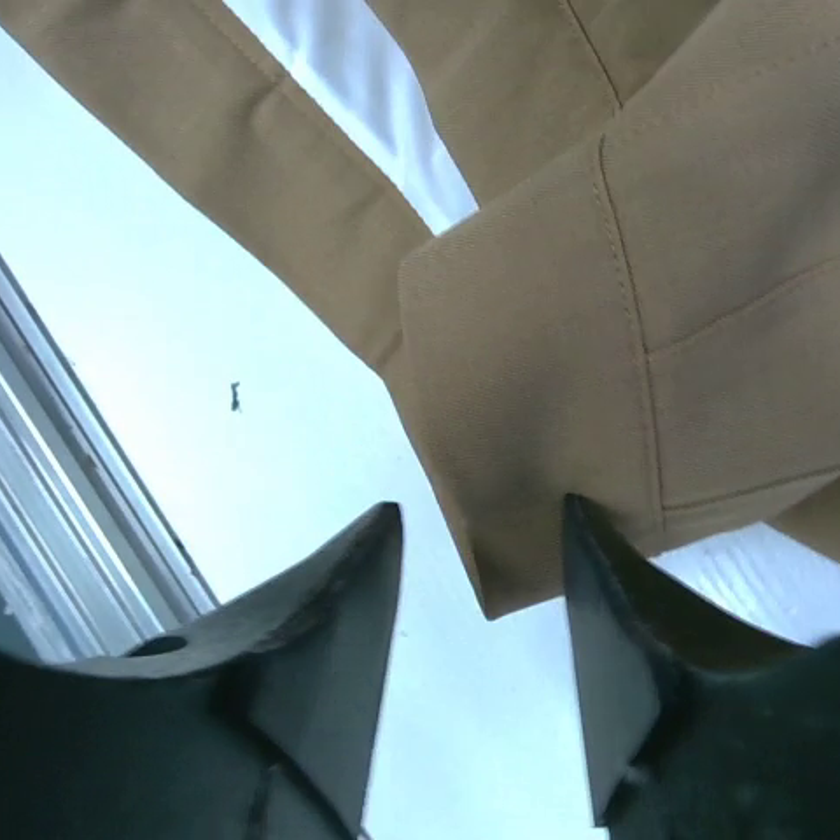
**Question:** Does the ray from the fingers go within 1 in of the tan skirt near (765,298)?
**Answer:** No

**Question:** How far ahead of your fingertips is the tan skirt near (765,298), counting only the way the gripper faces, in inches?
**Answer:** 0.8 in

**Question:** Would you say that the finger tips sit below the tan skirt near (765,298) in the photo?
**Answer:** Yes

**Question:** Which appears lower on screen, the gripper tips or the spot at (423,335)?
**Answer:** The gripper tips

